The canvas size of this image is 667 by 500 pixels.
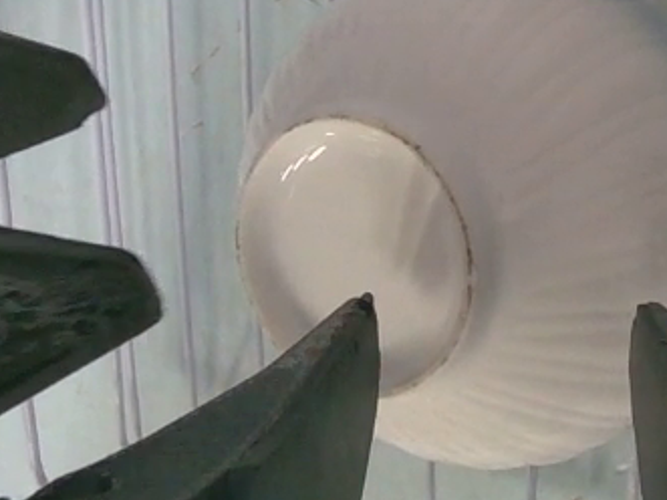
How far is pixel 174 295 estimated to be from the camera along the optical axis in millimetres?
334

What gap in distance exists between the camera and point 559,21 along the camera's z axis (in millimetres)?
149

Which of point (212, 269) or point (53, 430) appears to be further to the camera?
point (53, 430)

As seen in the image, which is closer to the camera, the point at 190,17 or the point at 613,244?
the point at 613,244

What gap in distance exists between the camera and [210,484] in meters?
0.078

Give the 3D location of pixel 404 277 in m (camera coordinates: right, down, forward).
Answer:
(0.013, 0.005, 0.151)

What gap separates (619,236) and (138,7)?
0.723 feet

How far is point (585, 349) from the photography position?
152 mm

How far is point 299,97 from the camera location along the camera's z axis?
169 millimetres

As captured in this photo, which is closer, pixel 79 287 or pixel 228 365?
pixel 79 287

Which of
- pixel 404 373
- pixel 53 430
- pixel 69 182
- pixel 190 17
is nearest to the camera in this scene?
pixel 404 373

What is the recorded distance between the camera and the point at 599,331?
15.1 cm

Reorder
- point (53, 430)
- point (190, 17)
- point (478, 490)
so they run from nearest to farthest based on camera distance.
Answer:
point (478, 490) → point (190, 17) → point (53, 430)

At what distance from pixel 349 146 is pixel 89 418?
0.866ft

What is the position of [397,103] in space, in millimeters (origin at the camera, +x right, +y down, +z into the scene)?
(11, -25, 150)

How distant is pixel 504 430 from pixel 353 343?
5.1 cm

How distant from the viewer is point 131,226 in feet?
1.118

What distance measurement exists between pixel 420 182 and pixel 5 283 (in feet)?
0.203

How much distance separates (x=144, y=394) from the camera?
1.169 ft

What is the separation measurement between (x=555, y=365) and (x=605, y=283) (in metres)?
0.018

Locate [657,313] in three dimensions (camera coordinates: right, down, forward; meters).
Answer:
(0.049, 0.010, 0.125)

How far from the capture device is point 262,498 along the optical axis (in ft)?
0.264
